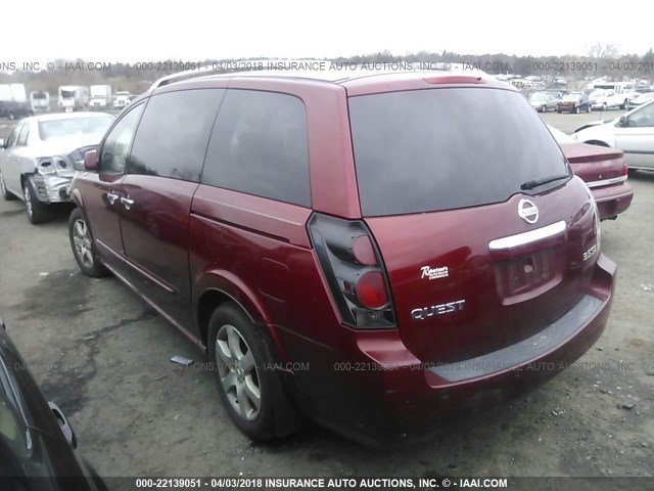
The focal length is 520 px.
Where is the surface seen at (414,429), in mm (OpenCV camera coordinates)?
(356, 747, 2135)

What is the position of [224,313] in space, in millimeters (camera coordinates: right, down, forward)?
(-535, 354, 2732)

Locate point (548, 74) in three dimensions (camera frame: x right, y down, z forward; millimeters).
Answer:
(21562, -16682, 51094)

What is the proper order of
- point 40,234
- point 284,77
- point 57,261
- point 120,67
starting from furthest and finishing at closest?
point 120,67
point 40,234
point 57,261
point 284,77

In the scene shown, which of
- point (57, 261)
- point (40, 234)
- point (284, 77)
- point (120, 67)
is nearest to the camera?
point (284, 77)

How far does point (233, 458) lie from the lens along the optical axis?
8.83 feet

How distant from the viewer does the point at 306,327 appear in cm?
222

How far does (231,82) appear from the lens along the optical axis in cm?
297

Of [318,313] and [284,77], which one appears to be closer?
[318,313]

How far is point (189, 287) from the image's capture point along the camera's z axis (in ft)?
10.0

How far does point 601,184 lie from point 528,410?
140 inches

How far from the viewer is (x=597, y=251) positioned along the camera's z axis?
279cm

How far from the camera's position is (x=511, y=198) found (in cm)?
234

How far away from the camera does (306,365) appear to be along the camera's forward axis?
2.29 meters

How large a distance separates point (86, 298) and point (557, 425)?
404 cm

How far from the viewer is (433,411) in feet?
6.95

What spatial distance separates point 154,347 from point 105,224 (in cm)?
116

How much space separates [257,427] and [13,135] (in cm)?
843

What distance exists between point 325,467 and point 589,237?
176 cm

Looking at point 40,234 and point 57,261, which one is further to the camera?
point 40,234

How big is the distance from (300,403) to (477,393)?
2.65ft

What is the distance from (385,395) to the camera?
2.06 metres

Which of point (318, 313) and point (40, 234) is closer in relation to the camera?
point (318, 313)
